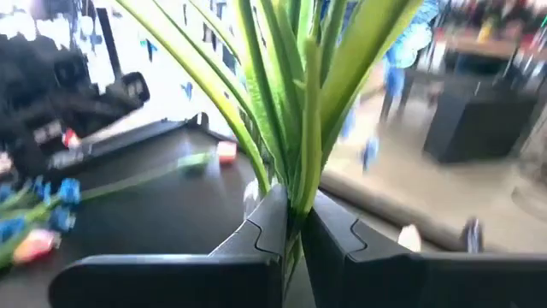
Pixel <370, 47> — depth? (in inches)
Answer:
3.0 in.
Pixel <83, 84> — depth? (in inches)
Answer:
15.1 in.
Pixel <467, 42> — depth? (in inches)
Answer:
87.2 in.
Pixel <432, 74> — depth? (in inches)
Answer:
92.7 in.
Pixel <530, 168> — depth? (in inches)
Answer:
87.0 in.
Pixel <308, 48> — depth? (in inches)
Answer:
2.9 in.
